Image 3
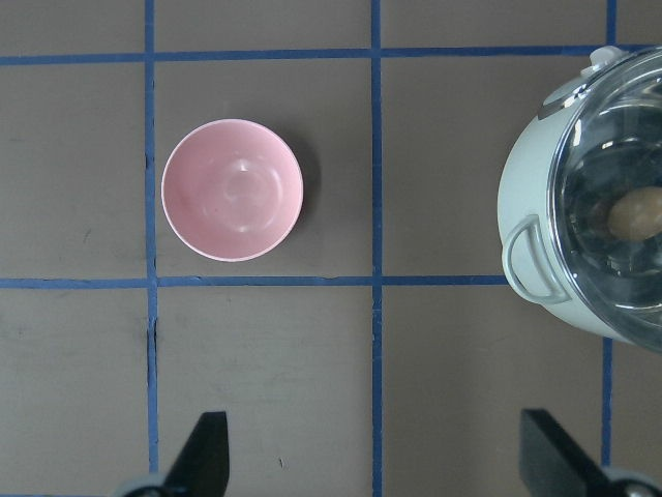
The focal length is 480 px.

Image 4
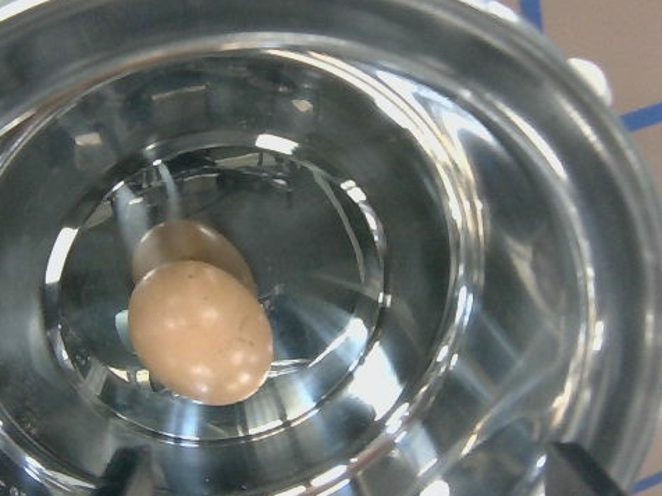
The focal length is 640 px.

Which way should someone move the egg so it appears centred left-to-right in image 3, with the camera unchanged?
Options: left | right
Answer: left
